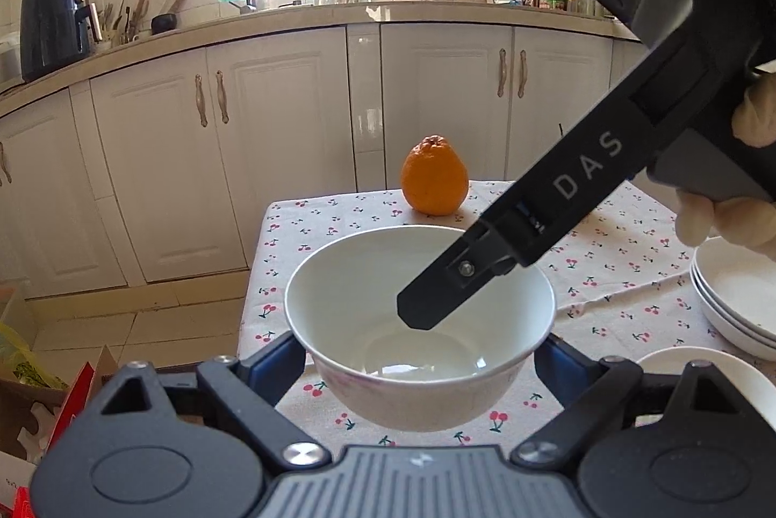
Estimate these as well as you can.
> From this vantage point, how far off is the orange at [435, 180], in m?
I'd estimate 0.452 metres.
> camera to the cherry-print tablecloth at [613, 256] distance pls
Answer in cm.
Around 40.9 centimetres.
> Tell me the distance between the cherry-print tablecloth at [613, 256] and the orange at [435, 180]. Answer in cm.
~22.0 centimetres
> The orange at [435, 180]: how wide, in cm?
Maybe 8.0 centimetres.
